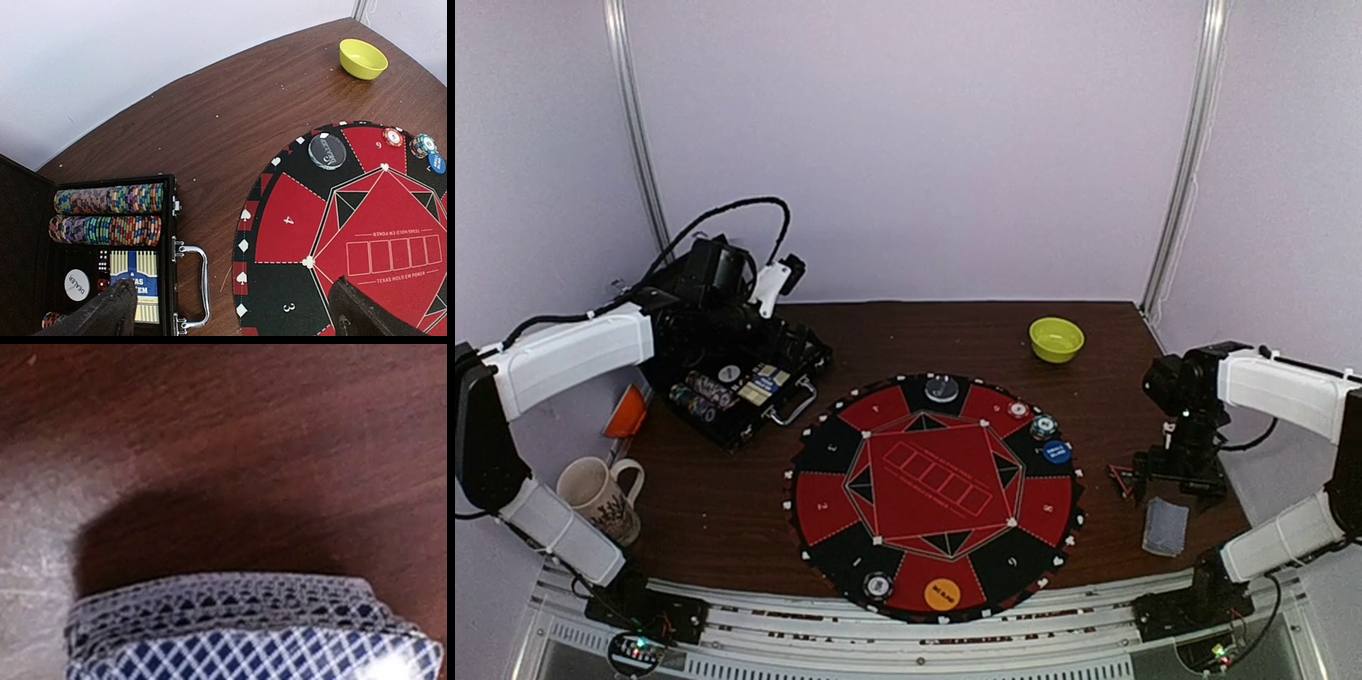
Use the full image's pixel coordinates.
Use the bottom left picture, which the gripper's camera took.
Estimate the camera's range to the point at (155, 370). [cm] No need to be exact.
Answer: Roughly 10 cm from the viewpoint.
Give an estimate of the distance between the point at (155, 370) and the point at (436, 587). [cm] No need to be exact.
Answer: Around 8 cm.
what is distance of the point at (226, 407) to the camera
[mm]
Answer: It's about 104 mm away.
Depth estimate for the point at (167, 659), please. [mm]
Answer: 90 mm.
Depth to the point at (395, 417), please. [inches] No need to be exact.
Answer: Close to 4 in.
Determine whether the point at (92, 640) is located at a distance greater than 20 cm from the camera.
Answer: No.
